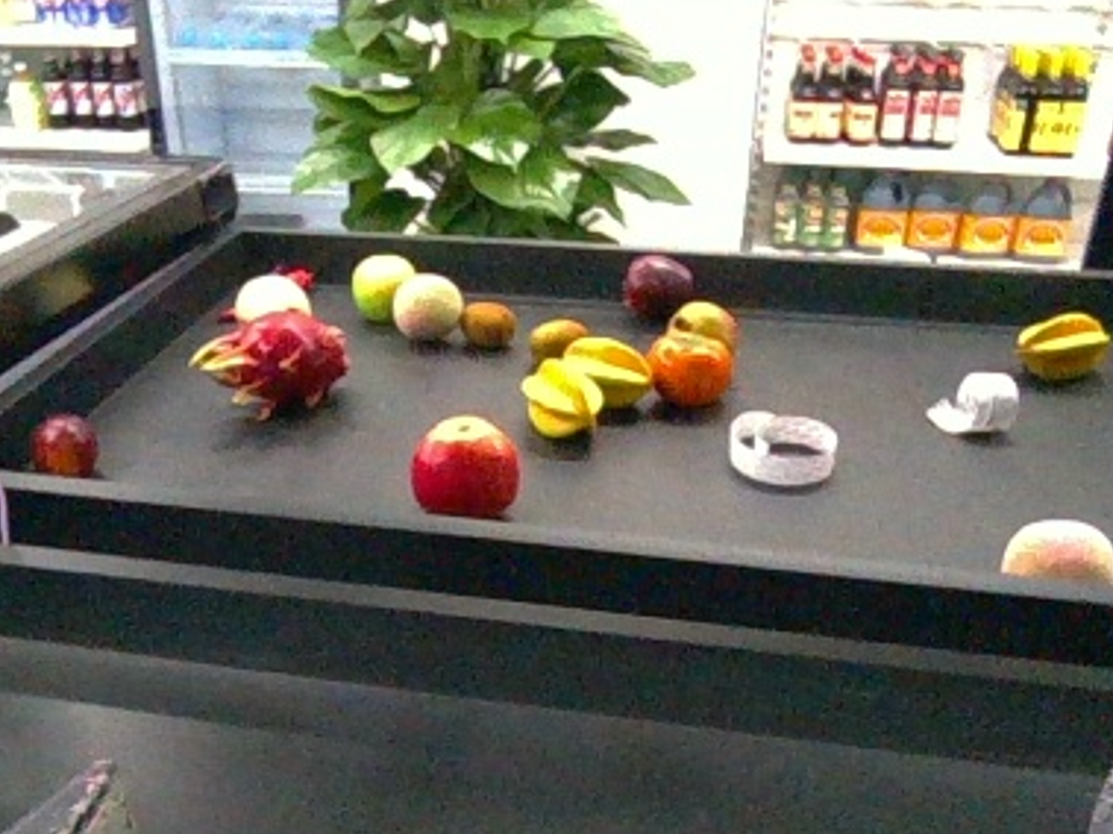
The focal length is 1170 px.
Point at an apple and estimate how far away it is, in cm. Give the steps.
Location: (465, 471)
Endpoints: (409, 466), (521, 466)
Span in pixels = 521 - 409 = 112 px
Actual span ≈ 9.7 cm
Distance from the camera = focal length * actual span / span in pixels = 1170 * 9.7 / 112 = 101.3 cm
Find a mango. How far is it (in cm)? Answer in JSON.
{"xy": [1064, 553], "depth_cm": 89.7}
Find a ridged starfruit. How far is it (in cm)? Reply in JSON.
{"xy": [1064, 339], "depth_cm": 129.7}
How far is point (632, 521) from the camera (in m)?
1.034
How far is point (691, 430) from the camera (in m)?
1.191
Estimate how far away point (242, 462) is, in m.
1.126
